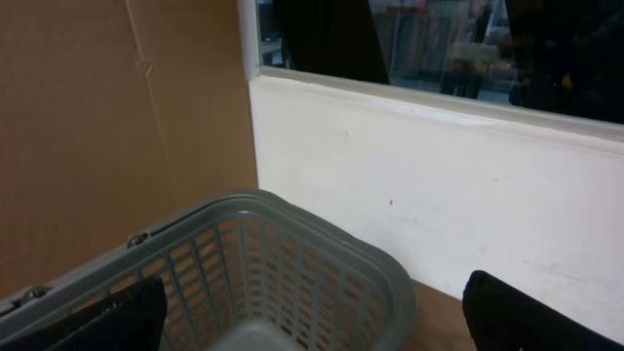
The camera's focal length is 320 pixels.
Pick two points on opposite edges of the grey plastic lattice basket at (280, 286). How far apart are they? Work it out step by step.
Real size: about 34.2 cm
Edges: (73, 271), (405, 271)
Size in the image = 405 - 73 = 332 px
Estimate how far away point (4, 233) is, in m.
0.398
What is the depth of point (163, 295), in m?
0.094
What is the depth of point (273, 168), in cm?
78.3
